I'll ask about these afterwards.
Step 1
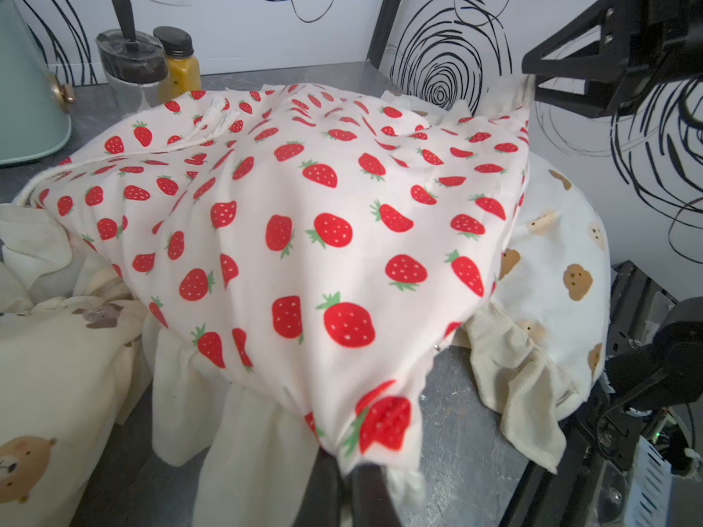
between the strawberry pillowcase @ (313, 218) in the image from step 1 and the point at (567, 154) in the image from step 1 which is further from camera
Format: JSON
{"estimate": "point at (567, 154) in the image from step 1"}
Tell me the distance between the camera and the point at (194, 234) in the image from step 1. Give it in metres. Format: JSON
{"estimate_m": 0.144}
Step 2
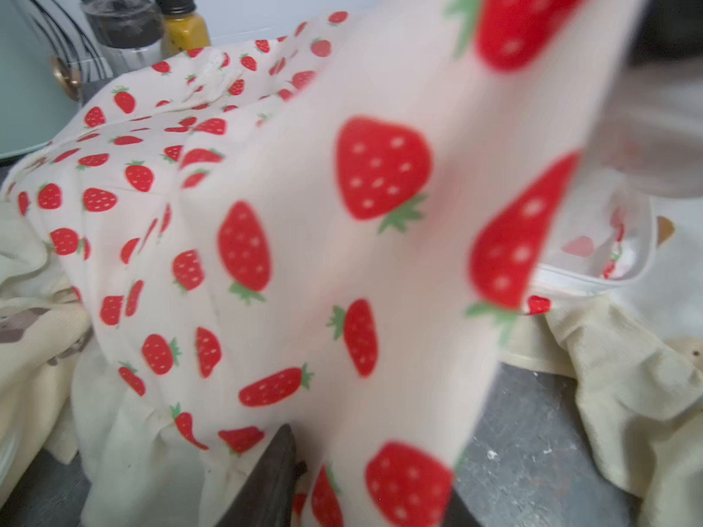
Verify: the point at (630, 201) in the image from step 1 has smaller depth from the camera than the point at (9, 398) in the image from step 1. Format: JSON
{"estimate": false}
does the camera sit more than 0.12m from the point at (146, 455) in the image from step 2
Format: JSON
{"estimate": true}
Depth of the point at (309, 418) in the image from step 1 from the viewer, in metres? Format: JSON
{"estimate_m": 0.090}
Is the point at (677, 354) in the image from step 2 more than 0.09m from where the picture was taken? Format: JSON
{"estimate": true}
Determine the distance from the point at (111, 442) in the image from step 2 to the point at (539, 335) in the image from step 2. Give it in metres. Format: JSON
{"estimate_m": 0.296}
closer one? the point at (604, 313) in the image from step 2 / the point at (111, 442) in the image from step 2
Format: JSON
{"estimate": "point at (111, 442) in the image from step 2"}
